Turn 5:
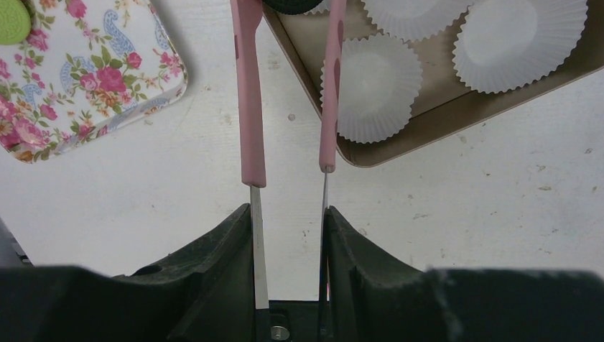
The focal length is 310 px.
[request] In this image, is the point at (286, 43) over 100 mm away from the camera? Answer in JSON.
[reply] {"value": true}
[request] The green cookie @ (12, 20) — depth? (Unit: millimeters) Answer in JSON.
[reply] {"value_mm": 243}
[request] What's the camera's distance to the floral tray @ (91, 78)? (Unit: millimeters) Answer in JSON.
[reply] {"value_mm": 273}
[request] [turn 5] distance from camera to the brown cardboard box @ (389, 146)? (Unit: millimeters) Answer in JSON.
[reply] {"value_mm": 243}
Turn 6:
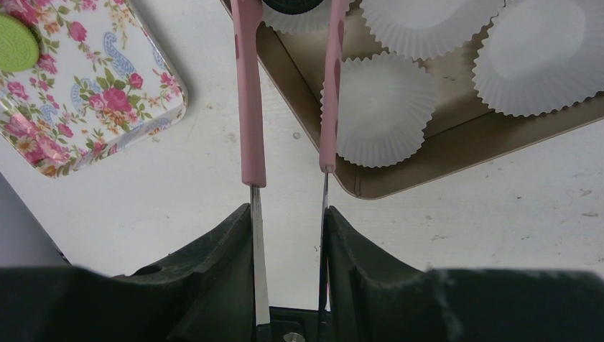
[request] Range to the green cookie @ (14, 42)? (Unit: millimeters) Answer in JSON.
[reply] {"value_mm": 245}
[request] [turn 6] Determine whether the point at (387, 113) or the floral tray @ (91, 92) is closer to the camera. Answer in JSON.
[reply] {"value": "point at (387, 113)"}
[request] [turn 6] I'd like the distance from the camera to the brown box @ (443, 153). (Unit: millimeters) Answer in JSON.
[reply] {"value_mm": 210}
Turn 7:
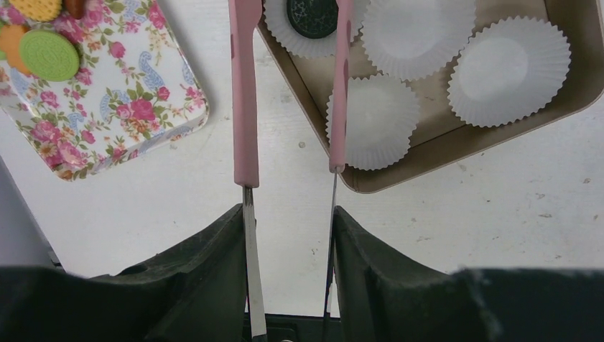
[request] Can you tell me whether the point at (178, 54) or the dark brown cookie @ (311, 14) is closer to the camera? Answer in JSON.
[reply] {"value": "dark brown cookie @ (311, 14)"}
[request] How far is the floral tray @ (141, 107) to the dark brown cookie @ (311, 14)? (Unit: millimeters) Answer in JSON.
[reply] {"value_mm": 188}
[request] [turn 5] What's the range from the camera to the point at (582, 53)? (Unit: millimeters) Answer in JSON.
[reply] {"value_mm": 199}
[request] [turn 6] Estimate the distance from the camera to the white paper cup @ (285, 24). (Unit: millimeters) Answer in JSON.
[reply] {"value_mm": 191}
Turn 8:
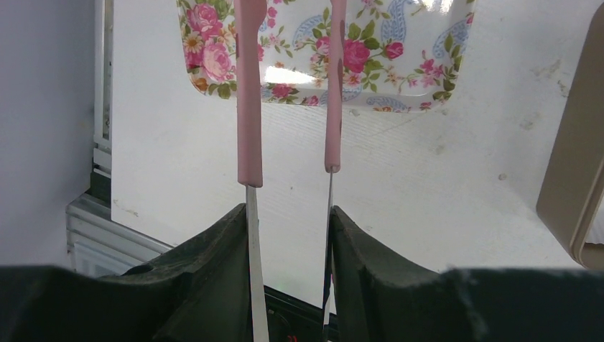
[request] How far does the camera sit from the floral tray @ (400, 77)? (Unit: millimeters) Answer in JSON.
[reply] {"value_mm": 242}
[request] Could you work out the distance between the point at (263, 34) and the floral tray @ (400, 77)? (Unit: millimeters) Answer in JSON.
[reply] {"value_mm": 114}
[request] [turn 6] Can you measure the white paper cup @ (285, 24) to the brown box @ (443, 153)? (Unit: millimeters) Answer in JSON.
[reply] {"value_mm": 133}
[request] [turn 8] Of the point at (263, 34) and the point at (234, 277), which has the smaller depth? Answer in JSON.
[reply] {"value": "point at (234, 277)"}
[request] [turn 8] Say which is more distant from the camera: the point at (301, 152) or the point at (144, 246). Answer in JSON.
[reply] {"value": "point at (144, 246)"}
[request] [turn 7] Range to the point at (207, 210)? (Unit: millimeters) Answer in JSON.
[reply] {"value_mm": 355}
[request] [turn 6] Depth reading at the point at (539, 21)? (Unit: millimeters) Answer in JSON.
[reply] {"value_mm": 184}
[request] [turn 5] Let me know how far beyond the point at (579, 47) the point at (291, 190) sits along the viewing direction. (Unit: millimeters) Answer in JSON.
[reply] {"value_mm": 112}
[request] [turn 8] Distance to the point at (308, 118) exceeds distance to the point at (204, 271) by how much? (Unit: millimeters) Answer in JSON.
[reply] {"value_mm": 203}
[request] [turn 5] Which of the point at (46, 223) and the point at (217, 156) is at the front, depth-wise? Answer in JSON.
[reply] {"value": "point at (217, 156)"}
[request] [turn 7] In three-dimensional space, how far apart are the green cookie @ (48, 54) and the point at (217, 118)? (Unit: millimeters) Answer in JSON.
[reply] {"value_mm": 160}
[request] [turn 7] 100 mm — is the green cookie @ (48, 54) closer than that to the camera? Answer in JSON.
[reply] {"value": false}
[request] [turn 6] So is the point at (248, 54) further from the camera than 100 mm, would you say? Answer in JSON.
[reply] {"value": true}
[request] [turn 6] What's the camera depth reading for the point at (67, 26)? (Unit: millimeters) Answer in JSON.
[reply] {"value_mm": 243}
